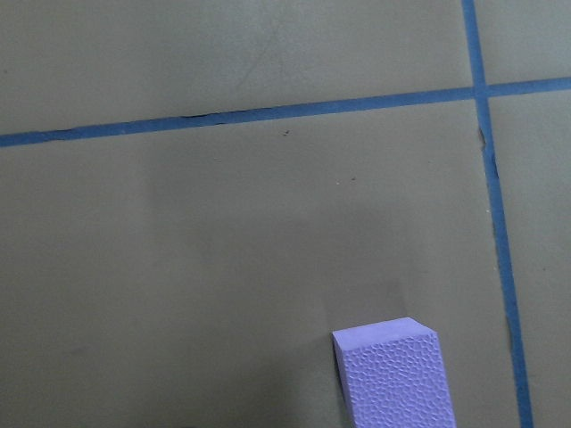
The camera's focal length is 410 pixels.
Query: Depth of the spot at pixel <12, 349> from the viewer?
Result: 11.9 in
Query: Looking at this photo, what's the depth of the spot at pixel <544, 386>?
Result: 12.4 in
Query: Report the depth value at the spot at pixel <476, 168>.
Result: 12.8 in
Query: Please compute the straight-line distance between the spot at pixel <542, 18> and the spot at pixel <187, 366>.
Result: 15.5 in
